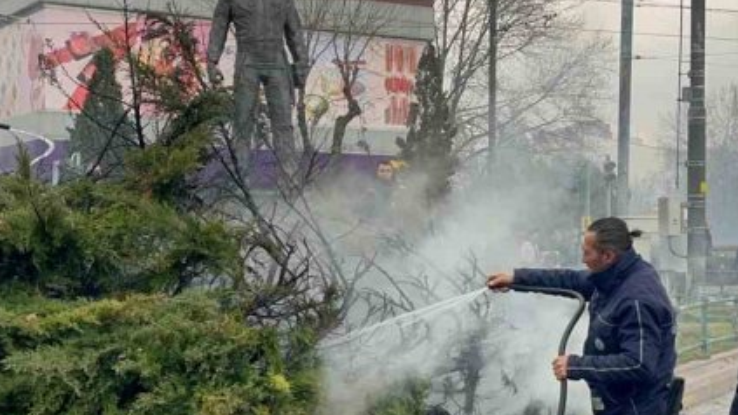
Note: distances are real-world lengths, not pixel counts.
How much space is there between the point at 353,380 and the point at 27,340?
55.9 inches

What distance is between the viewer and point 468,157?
81.5ft

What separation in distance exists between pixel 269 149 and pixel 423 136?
3.16 m

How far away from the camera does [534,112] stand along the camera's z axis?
34859mm

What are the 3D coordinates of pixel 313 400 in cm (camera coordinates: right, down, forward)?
(-22, 78, 472)

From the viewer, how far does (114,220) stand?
5.38 meters

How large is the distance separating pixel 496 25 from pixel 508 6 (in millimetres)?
3042

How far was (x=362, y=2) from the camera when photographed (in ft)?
66.4

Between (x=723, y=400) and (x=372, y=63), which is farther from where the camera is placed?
(x=372, y=63)

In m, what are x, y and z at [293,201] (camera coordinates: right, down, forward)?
(-0.48, -0.04, 7.53)

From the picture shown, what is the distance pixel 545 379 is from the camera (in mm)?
7828

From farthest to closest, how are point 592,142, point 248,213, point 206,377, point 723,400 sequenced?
1. point 592,142
2. point 723,400
3. point 248,213
4. point 206,377

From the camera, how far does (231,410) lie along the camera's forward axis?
4357 millimetres

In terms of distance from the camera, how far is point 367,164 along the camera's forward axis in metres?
15.7

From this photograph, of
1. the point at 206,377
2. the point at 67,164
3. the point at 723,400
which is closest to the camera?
the point at 206,377

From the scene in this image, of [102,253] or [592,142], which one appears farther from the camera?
[592,142]

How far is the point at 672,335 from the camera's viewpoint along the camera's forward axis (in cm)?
486

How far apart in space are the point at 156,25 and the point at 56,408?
11.3ft

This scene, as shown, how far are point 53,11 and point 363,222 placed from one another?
20971mm

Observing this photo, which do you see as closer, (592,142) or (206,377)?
(206,377)

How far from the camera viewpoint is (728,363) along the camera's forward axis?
13.4 m

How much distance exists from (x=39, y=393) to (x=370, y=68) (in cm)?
2512

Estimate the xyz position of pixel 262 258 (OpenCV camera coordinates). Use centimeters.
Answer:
(-52, 26, 582)
